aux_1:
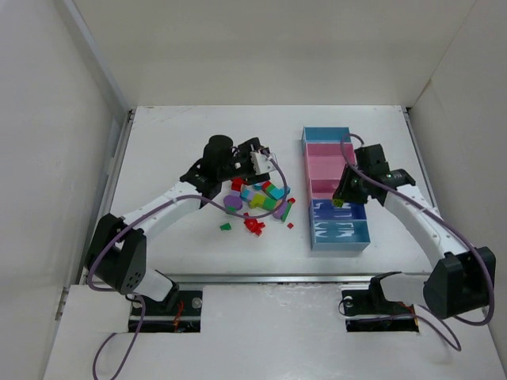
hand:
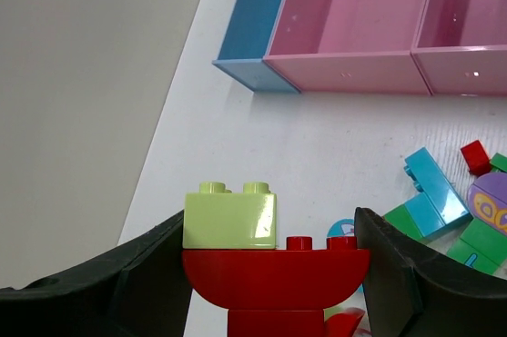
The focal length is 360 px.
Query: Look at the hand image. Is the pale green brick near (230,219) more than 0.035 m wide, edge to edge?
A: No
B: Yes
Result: A
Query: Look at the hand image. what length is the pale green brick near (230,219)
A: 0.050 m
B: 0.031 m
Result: B
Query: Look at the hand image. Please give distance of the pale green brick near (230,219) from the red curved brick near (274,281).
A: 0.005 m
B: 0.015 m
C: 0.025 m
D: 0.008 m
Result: C
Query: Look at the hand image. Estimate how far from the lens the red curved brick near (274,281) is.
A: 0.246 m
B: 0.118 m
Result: B
